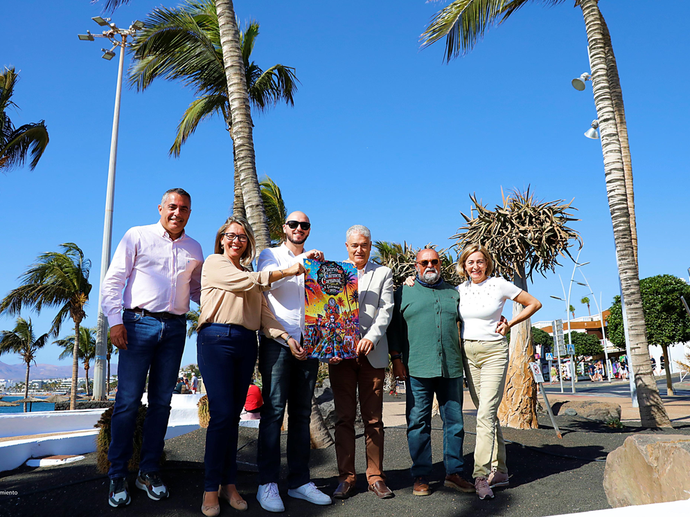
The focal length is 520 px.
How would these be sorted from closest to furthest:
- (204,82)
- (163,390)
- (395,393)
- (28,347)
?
(163,390) → (204,82) → (395,393) → (28,347)

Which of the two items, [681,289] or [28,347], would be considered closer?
[681,289]

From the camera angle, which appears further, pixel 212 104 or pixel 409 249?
pixel 212 104

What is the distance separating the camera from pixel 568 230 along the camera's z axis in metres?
6.44

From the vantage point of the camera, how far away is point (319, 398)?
35.5ft

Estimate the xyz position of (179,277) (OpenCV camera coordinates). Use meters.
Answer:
(-1.18, 0.14, 3.78)

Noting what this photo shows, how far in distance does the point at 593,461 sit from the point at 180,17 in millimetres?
10800

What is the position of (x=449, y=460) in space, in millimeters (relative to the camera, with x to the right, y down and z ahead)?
(811, 1561, 3954)

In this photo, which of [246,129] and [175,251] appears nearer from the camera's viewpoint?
[175,251]

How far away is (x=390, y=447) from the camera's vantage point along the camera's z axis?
18.1ft

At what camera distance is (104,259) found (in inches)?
525

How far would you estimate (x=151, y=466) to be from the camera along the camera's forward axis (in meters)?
3.64

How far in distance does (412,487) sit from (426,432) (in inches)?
19.4

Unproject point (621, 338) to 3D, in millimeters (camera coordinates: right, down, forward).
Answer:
(15289, 4459, 27925)

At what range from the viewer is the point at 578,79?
39.7ft

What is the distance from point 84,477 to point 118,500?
3.28 ft

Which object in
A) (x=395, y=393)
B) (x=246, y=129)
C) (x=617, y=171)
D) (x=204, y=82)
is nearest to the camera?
(x=246, y=129)

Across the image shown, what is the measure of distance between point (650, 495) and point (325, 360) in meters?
2.16

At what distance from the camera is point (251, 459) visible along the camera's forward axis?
546 centimetres

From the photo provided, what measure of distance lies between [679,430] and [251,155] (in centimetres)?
701

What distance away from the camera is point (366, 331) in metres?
4.02

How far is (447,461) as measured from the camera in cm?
397

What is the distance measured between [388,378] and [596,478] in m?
19.7
